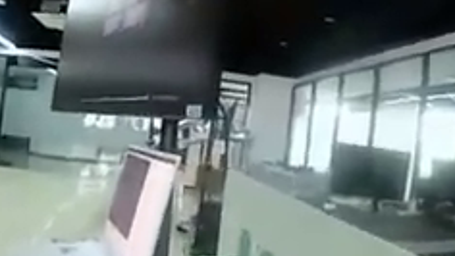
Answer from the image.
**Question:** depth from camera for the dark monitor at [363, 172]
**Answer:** The depth is 269 centimetres.

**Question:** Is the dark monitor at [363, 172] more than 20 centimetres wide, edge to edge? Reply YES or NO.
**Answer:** YES

